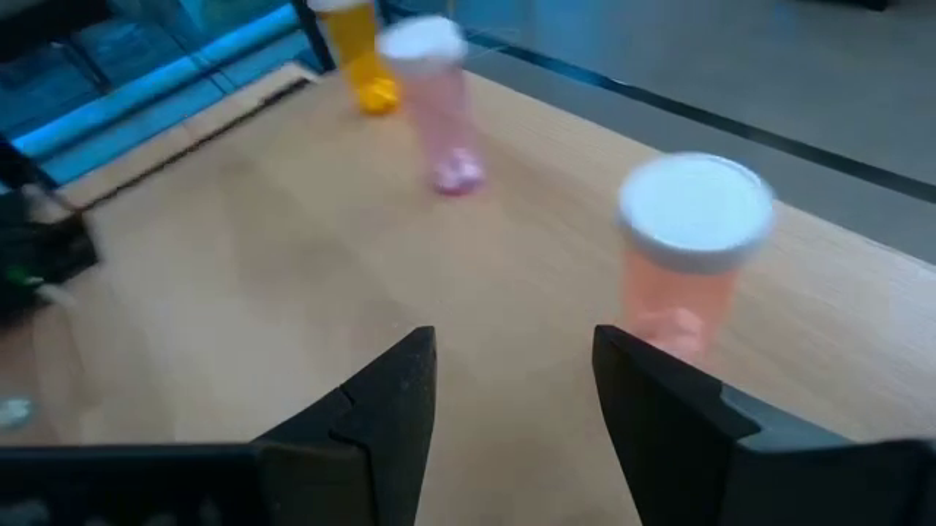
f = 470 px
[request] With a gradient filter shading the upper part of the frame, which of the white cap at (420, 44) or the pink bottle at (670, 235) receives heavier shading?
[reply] the white cap
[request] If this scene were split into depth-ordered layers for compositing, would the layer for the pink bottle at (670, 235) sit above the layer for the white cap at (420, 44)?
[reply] yes
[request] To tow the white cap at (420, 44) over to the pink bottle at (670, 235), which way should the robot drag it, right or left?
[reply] right
